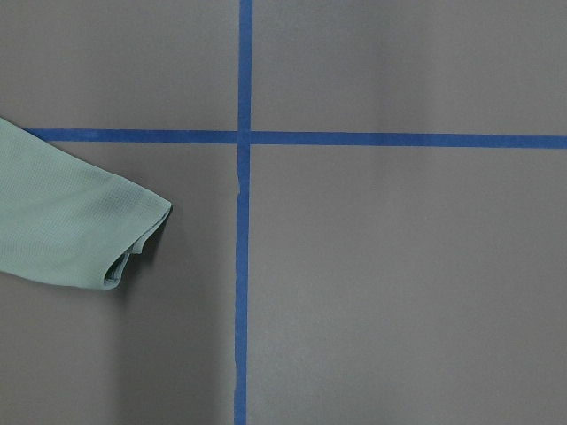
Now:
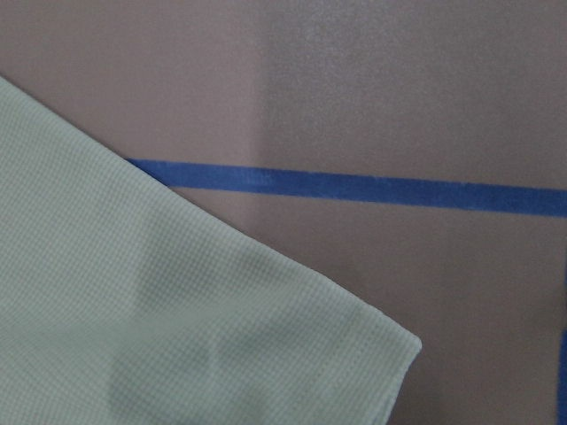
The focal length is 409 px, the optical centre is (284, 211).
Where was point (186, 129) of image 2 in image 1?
[51, 111]
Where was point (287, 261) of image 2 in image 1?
[107, 173]
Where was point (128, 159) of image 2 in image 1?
[23, 128]
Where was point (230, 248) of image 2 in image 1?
[79, 169]
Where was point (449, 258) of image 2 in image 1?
[184, 166]
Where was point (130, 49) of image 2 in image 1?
[17, 70]
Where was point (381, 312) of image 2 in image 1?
[153, 193]
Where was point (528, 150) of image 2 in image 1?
[216, 112]
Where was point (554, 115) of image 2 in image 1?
[226, 95]
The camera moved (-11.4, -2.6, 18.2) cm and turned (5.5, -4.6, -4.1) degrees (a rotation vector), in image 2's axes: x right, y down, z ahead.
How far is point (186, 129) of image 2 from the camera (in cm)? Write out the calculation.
In image 1: (51, 111)
Lens distortion: small
Corrected for the turn = (51, 111) rotated by (-5.5, 4.6, 4.1) degrees = (103, 141)
Disparity in x = 103 - 186 = -83 px
Pixels from centre = 103 - 284 = -181 px
Depth = (focal length * move right - pixels from centre * move ahead) / disparity = (409 * (-11.4) - (-181) * 18.2) / (-83) = (-4662.6 - (-3294.2)) / (-83) = -1368.4 / (-83) = 16.5 cm
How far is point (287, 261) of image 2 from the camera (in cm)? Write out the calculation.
In image 1: (107, 173)
Lens distortion: small
Corrected for the turn = (107, 173) rotated by (-5.5, 4.6, 4.1) degrees = (147, 202)
Disparity in x = 147 - 287 = -140 px
Pixels from centre = 147 - 284 = -137 px
Depth = (focal length * move right - pixels from centre * move ahead) / disparity = (409 * (-11.4) - (-137) * 18.2) / (-140) = (-4662.6 - (-2493.4)) / (-140) = -2169.2 / (-140) = 15.5 cm
